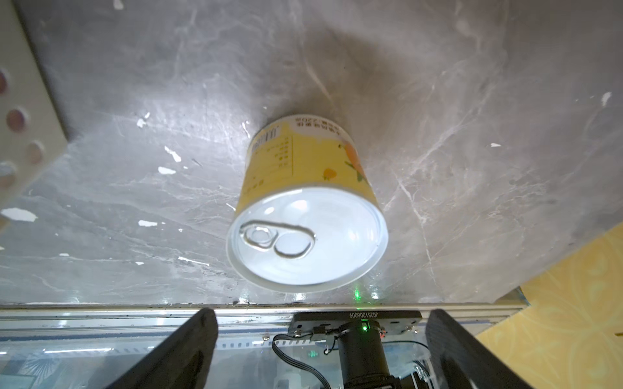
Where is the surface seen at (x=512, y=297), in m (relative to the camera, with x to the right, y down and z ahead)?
(0.340, 0.165, 0.380)

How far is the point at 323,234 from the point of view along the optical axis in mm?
102

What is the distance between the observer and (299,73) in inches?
4.48

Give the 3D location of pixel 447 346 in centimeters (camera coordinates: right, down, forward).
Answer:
(4.9, 5.2, 8.1)

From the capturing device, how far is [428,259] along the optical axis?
0.25 metres

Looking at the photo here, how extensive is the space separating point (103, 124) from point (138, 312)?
22.5 centimetres

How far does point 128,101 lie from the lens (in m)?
0.11

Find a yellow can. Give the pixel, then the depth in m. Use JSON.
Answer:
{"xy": [307, 215], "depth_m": 0.093}

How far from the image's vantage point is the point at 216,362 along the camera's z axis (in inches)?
13.51

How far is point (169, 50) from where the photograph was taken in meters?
0.10

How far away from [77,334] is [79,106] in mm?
302

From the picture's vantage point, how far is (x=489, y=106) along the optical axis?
0.455ft

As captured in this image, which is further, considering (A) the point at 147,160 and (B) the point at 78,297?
(B) the point at 78,297

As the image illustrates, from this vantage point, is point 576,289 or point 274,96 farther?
point 576,289

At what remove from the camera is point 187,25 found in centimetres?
9.6

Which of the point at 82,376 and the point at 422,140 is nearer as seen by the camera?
the point at 422,140

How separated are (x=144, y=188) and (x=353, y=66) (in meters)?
0.15

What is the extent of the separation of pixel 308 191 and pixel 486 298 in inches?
16.16
